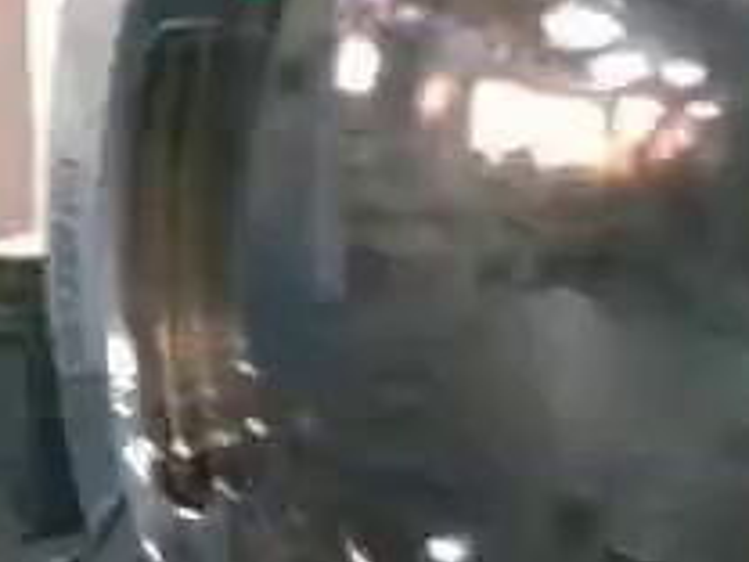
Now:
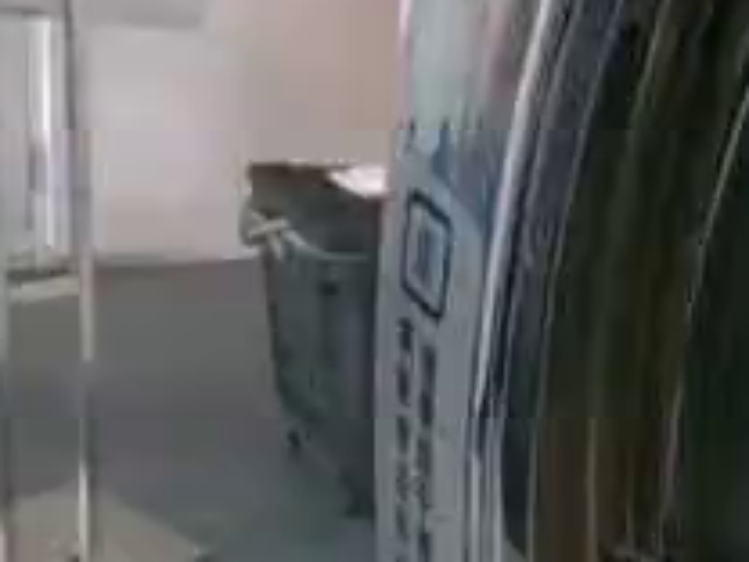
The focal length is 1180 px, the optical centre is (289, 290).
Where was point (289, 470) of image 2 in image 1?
out of view
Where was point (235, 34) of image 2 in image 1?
out of view
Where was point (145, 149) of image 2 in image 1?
out of view
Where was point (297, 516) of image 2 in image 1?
out of view
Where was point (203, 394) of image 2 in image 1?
out of view
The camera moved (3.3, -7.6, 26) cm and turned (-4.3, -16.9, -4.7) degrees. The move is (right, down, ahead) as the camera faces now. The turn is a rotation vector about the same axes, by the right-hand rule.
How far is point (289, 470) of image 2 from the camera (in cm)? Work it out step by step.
Same point in image 1: out of view, so can't triangulate
Depth ≈ 179.0 cm
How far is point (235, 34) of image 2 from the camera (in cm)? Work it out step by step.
Same point in image 1: out of view, so can't triangulate
Depth ≈ 335.3 cm
